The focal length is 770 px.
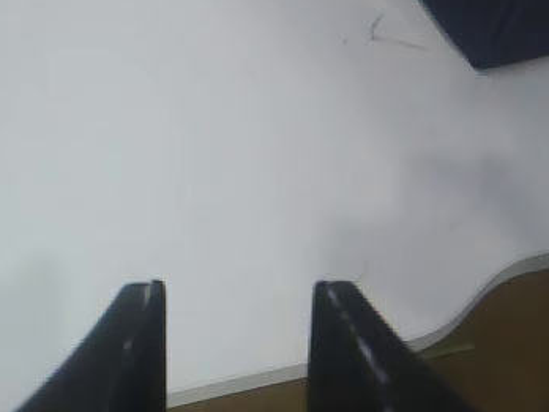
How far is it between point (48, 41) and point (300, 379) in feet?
0.851

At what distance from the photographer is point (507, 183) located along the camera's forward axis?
413 mm

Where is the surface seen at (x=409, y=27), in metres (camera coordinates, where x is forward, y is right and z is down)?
(0.472, 0.082, -0.109)

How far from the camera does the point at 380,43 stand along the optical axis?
0.465 metres

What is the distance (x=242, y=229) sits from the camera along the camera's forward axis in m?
0.403

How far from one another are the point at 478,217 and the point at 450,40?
4.73 inches

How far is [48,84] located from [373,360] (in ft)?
1.311

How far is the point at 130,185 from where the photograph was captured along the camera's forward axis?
1.367ft

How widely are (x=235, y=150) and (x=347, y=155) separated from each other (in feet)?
0.201

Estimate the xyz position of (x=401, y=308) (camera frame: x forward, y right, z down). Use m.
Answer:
(0.380, 0.060, 0.048)

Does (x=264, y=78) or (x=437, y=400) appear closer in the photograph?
(x=437, y=400)

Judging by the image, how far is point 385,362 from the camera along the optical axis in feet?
0.310

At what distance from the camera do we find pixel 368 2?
1.586 ft

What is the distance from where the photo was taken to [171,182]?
0.417 metres

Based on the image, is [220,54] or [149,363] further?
[220,54]

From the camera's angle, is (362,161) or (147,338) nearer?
(147,338)

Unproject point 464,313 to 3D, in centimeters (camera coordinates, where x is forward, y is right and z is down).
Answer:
(38.3, 9.0, 5.0)

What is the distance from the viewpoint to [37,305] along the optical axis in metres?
0.382

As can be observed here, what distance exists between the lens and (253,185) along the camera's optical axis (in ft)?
1.363

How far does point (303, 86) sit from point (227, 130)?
0.053 m

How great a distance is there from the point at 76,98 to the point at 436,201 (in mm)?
212
